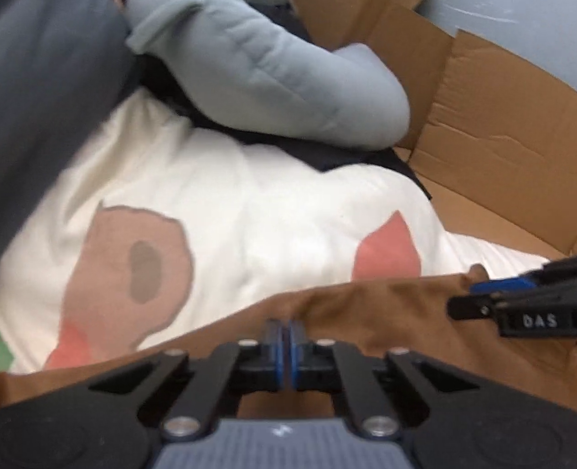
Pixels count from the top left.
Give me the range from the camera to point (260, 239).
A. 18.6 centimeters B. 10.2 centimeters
A

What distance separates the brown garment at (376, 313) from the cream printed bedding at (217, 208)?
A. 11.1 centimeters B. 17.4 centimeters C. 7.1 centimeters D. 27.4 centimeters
A

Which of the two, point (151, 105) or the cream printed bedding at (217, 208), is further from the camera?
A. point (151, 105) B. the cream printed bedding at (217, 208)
A

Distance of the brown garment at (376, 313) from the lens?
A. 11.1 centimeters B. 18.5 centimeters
B

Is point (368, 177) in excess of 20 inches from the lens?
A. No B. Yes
A

